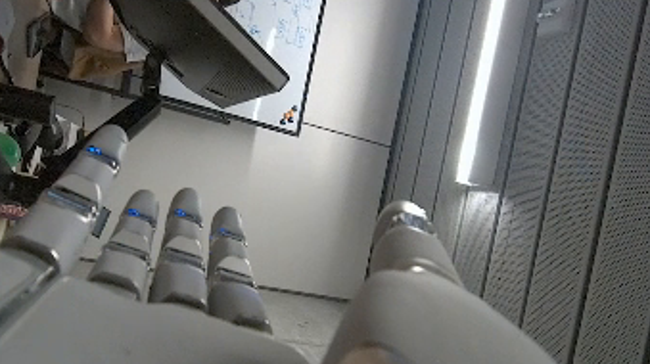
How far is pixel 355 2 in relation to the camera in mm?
2472

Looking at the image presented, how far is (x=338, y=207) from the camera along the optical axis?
8.101 ft

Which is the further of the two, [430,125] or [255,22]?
[430,125]

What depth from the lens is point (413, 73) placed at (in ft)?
8.364

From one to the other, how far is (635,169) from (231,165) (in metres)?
1.633

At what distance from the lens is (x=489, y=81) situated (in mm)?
1866

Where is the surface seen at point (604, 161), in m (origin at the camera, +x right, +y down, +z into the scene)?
(0.873, -0.053, 1.488)

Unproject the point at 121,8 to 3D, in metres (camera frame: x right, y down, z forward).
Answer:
(-0.371, -0.289, 0.741)

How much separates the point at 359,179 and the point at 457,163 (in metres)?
0.596

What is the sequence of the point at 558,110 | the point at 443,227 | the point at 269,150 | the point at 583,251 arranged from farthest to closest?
the point at 269,150 > the point at 443,227 > the point at 558,110 > the point at 583,251

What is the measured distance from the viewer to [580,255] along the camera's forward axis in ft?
4.896

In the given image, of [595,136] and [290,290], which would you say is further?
[290,290]

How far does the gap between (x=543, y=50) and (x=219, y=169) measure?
1.502 m

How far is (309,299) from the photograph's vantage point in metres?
2.340

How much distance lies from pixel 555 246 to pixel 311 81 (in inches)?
54.64

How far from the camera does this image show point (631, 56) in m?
1.487

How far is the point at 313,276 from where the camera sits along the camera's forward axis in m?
2.428

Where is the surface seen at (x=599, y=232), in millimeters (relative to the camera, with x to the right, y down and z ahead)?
(843, 153, 1453)

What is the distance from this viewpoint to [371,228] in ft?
8.368

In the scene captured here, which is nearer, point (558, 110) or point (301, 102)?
point (558, 110)

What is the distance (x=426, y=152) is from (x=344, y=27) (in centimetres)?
79.1

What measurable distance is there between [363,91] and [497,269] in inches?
46.60

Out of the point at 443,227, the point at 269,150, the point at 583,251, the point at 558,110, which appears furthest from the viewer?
the point at 269,150
